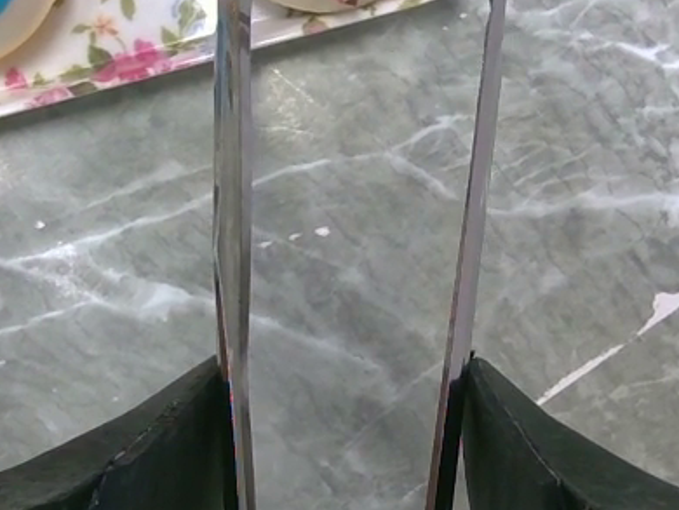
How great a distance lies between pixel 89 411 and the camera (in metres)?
0.24

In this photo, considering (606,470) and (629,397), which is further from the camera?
(629,397)

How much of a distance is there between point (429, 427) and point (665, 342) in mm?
99

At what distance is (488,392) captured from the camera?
0.12 m

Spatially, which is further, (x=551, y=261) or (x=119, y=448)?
(x=551, y=261)

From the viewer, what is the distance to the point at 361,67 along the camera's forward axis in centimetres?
23.9

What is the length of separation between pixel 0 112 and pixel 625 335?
23.0 cm

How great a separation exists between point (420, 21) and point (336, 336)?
0.375 feet

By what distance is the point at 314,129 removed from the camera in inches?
9.45

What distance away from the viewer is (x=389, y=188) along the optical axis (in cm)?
24.4

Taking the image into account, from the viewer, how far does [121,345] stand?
24.1 centimetres

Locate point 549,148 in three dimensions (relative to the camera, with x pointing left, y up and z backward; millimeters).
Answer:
(-77, 39, -248)

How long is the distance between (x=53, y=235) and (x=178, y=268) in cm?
4.3

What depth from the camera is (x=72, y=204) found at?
0.23m

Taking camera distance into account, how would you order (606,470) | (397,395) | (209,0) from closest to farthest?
1. (606,470)
2. (209,0)
3. (397,395)

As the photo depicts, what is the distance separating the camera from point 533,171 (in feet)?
0.81

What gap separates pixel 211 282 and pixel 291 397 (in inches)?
1.99

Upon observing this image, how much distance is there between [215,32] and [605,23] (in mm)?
138

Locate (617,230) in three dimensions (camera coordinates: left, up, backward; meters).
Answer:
(-0.104, 0.009, -0.253)

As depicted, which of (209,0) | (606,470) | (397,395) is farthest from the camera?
(397,395)

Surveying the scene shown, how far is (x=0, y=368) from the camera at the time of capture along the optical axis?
0.780ft

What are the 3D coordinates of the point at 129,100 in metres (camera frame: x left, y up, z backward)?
(0.070, 0.051, -0.234)

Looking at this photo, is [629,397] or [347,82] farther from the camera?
[629,397]
